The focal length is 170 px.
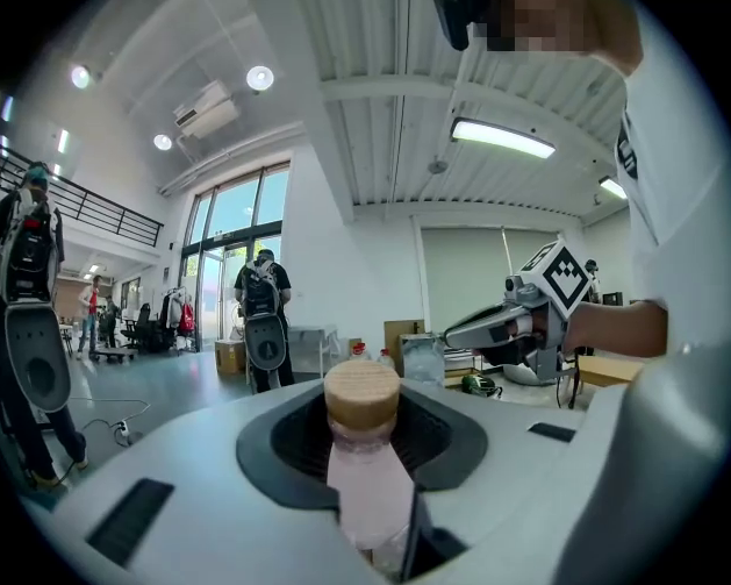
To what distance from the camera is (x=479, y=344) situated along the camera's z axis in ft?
0.622

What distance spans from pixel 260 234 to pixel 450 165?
3511mm

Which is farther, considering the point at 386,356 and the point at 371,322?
the point at 371,322

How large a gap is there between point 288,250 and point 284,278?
145.6 cm

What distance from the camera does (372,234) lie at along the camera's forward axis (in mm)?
2716

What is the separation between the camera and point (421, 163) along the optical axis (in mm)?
1808

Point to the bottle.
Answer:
(363, 459)

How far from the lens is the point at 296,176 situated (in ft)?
9.713

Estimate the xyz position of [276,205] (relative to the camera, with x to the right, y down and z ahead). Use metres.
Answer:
(-1.913, -1.870, 3.279)

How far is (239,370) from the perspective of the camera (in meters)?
2.154

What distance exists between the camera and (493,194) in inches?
91.98

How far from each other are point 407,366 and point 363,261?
163.6 cm

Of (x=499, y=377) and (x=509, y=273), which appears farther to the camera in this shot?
(x=509, y=273)

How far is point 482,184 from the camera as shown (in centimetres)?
209.9

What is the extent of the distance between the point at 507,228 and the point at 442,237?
1501 millimetres

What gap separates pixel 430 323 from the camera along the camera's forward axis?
2.535m

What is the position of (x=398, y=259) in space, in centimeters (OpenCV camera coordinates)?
(50.4, -50.5, 265.8)

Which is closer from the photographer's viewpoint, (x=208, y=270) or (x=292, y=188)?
(x=292, y=188)
